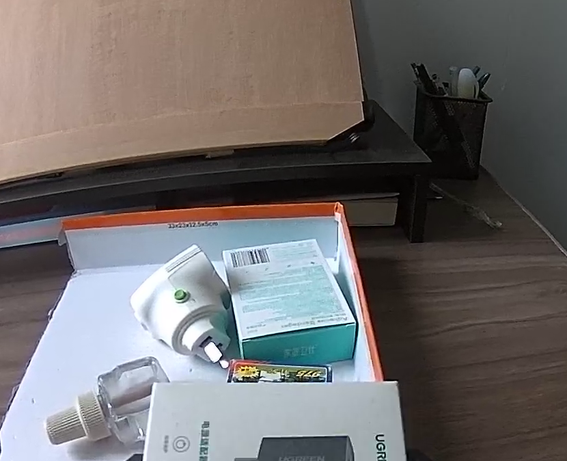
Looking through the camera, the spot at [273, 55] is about 43.5 cm away.
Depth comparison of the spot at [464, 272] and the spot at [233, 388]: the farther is the spot at [464, 272].
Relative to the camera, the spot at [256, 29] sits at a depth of 43.6 cm.
